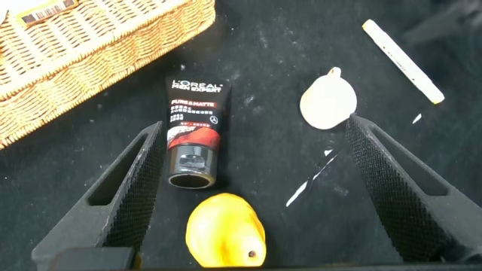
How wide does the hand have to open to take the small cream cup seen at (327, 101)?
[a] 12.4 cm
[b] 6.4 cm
[b]
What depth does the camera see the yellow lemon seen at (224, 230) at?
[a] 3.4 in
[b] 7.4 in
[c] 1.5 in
[b]
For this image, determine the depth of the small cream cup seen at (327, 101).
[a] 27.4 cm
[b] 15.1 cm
[a]
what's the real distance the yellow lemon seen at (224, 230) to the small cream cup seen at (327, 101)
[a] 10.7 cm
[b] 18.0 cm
[b]
